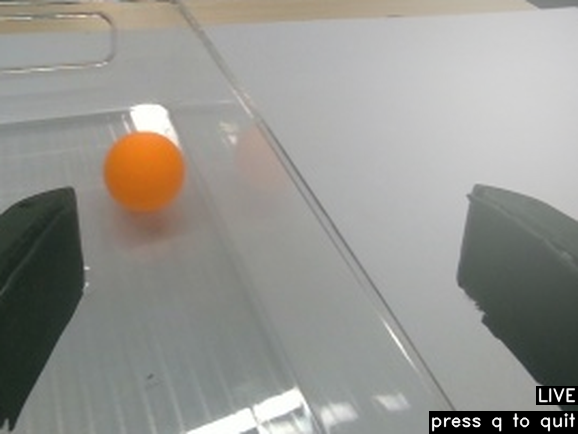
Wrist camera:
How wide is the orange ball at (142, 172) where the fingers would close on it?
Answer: I'd say 40 mm.
